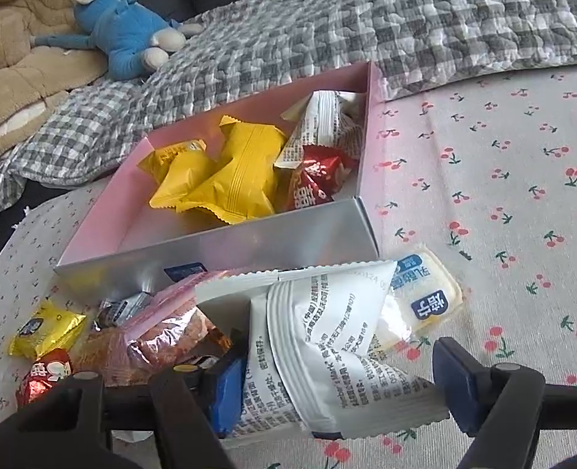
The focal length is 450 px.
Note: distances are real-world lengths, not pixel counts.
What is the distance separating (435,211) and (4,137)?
782 mm

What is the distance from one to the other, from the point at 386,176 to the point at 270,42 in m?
0.243

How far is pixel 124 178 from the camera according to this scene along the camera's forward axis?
0.421 m

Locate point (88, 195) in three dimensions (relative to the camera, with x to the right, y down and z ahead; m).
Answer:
(-0.252, -0.048, 0.536)

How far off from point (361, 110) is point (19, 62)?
831 mm

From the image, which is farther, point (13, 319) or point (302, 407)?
point (13, 319)

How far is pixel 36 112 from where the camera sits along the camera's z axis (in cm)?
75.3

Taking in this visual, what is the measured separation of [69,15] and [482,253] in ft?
3.492

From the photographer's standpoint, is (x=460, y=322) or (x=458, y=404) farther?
(x=460, y=322)

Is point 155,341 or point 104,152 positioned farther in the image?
point 104,152

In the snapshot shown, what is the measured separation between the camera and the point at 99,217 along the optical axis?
1.252 feet

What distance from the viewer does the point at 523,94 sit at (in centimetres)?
32.1

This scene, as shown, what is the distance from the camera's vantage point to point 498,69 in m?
0.335

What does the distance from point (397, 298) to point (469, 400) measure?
11.4cm

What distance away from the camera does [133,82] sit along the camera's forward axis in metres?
0.740

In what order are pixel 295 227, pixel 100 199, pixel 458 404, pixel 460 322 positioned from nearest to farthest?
pixel 458 404 < pixel 460 322 < pixel 295 227 < pixel 100 199

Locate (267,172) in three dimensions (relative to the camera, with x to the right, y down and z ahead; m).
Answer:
(-0.015, -0.042, 0.310)

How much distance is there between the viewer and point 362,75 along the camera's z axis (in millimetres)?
370

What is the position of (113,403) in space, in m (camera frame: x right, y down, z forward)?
(-0.038, 0.035, 0.087)

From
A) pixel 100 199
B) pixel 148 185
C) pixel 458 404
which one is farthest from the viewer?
pixel 148 185

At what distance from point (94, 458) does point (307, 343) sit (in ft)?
0.247

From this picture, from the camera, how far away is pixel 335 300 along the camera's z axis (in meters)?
0.134

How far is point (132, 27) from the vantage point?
2.451 ft
